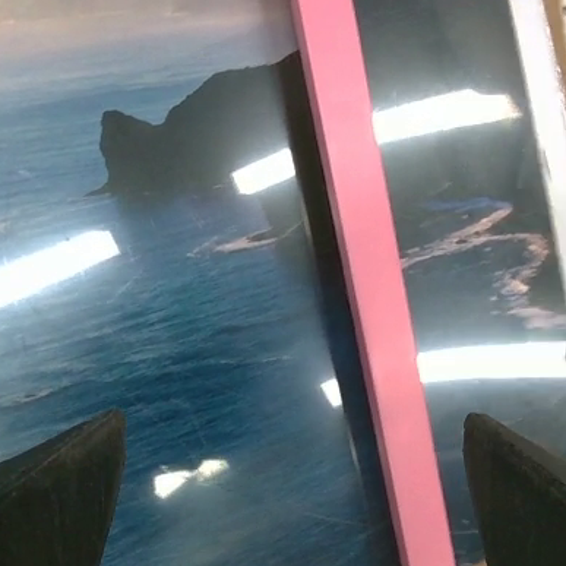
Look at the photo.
hand lateral shift for the pink bar: 0.9 centimeters right
the pink bar distance to camera: 22.7 centimeters
